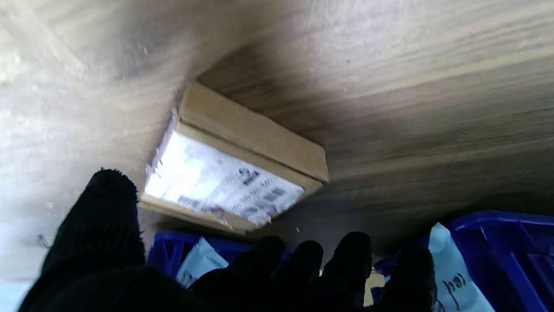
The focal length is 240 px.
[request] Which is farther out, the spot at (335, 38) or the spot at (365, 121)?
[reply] the spot at (365, 121)
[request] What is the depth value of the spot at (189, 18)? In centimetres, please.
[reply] 11.2 centimeters
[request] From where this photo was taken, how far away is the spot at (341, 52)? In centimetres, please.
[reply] 12.4 centimeters
